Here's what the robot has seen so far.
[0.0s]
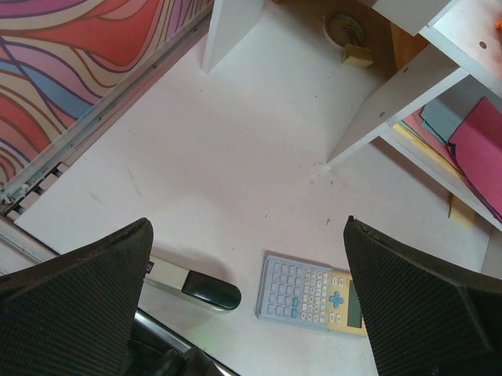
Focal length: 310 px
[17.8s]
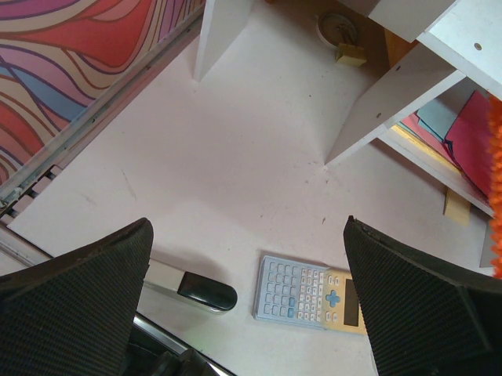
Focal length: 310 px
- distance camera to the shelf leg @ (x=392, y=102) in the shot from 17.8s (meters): 0.376
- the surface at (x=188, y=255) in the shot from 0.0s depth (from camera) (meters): 0.389
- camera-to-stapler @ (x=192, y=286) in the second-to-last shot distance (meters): 0.331
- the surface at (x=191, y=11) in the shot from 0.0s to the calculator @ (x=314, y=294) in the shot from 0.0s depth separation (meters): 0.146
